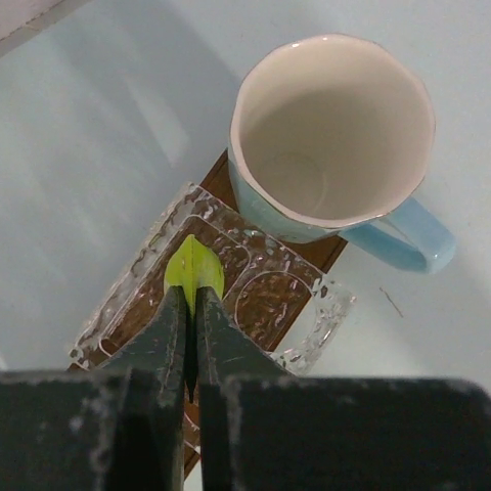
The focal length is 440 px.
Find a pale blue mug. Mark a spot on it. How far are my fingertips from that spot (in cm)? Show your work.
Where the fingertips would meet: at (192, 297), depth ≈ 14.9 cm
Pale blue mug: at (332, 117), depth ≈ 22.1 cm
Forward = object depth - fingertip depth = 22.1 - 14.9 = 7.2 cm
Right of the fingertips ≈ 7.1 cm
Down from the fingertips ≈ -8.3 cm
Distance = √(forward² + right² + down²) = √(7.2² + 7.1² + (-8.3)²) = 13.1 cm
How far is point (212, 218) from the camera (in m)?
0.21
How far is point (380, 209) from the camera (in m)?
0.18
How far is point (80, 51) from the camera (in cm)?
33.4
